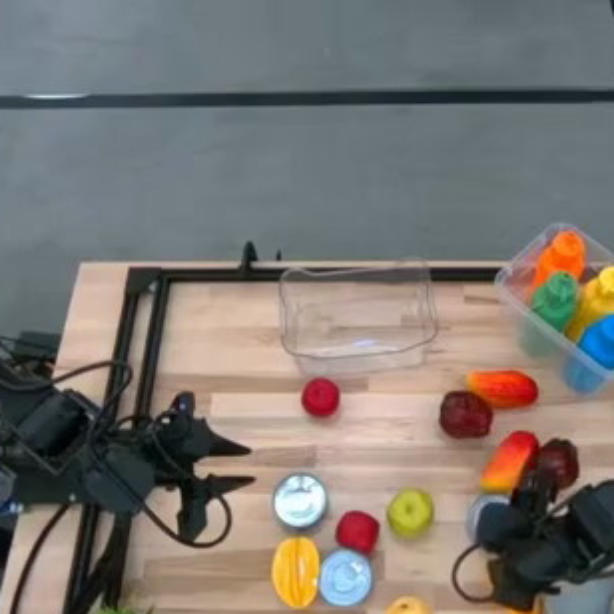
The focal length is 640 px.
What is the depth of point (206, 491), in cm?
74.9
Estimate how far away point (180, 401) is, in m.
0.79
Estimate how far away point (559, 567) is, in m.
0.70
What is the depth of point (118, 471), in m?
0.64
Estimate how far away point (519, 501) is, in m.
0.85
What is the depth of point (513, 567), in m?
0.69
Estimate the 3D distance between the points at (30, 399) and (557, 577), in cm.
60.3
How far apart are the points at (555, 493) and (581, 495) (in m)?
0.17
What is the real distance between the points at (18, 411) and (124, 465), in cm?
13.9
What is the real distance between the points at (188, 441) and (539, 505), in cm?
45.8
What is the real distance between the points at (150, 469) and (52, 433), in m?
0.11
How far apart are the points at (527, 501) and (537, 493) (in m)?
0.02
